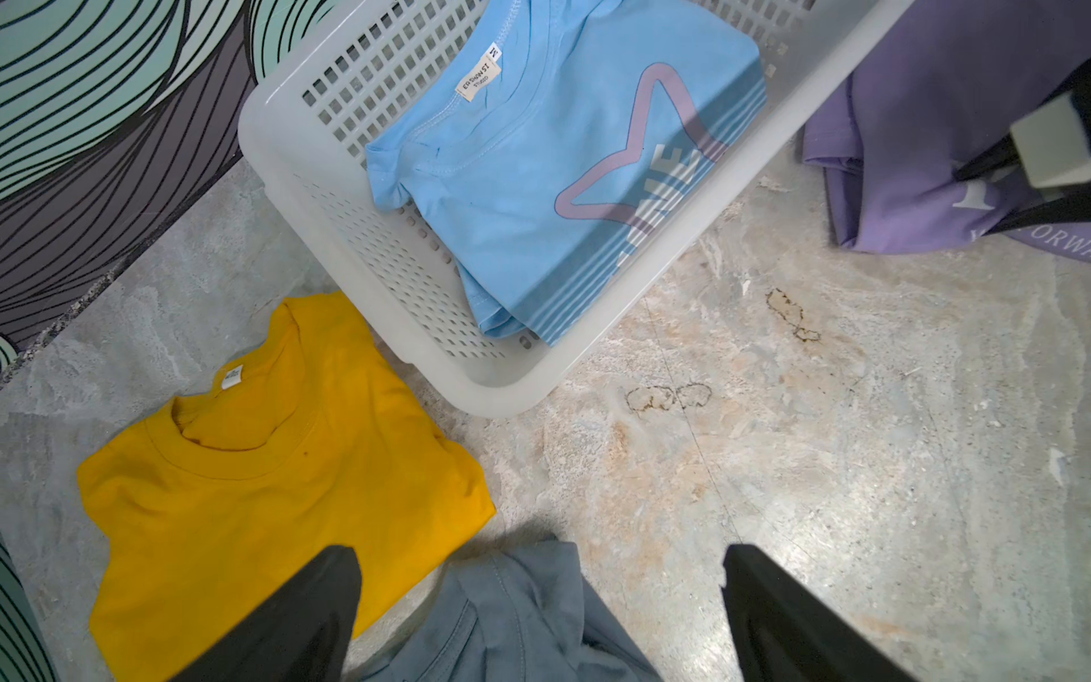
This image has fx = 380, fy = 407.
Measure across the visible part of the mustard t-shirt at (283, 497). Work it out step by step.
Actual size ≈ 27.0 cm
Edge pixels: (99, 646), (412, 394)
Size in pixels = √((412 − 99)² + (646 − 394)²) = 402 px
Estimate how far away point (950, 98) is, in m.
0.273
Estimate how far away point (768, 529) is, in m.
0.246
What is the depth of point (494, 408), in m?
0.182
